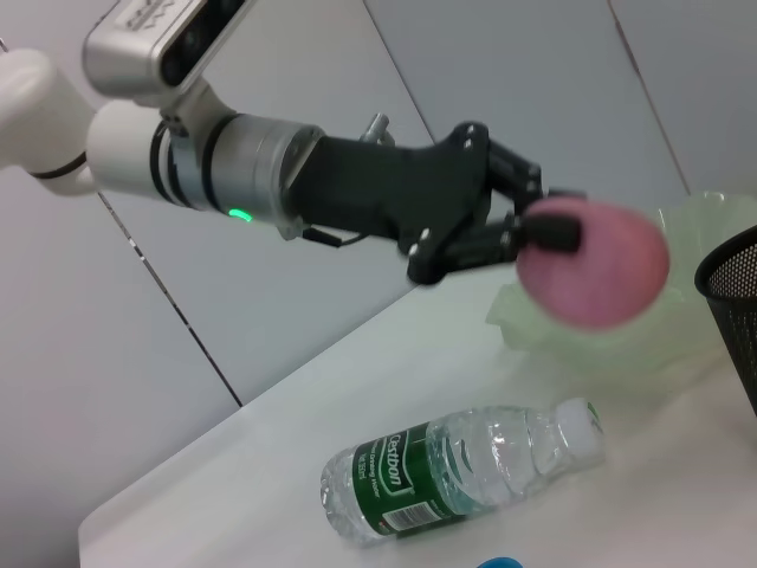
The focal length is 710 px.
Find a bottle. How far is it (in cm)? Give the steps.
Position in the image: (477, 460)
Edges: (322, 503), (600, 426)
Apparent size = sqrt((600 - 322)^2 + (503 - 426)^2) = 288 px
Actual size: about 18.6 cm
Distance from the camera = focal length * actual size / apparent size = 710 * 18.6 / 288 = 45.9 cm
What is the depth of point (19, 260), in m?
0.799
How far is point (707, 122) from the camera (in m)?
0.591
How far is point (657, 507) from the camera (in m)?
0.376
